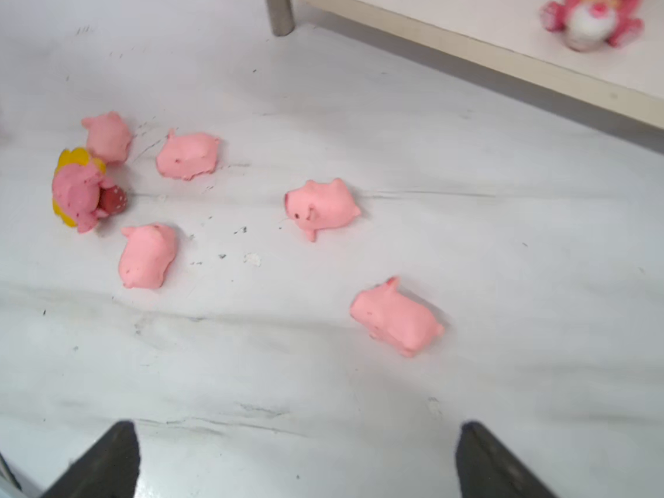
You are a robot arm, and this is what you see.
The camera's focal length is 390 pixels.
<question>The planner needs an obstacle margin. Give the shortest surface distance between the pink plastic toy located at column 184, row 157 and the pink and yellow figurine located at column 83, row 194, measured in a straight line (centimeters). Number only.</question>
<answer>3.2</answer>
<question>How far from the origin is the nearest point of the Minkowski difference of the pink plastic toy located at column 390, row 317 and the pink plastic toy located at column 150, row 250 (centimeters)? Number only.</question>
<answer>12.7</answer>
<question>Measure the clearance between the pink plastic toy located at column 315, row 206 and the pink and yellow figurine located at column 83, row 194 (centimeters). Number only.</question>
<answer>12.8</answer>
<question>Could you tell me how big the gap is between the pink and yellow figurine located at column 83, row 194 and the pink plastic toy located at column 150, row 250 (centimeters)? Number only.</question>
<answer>3.3</answer>
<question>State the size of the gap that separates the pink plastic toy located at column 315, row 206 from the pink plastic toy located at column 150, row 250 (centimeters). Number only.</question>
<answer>8.0</answer>
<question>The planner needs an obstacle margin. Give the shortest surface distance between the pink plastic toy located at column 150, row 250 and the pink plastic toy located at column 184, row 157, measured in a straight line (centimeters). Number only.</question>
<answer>4.5</answer>
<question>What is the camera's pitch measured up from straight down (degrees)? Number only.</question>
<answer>27</answer>
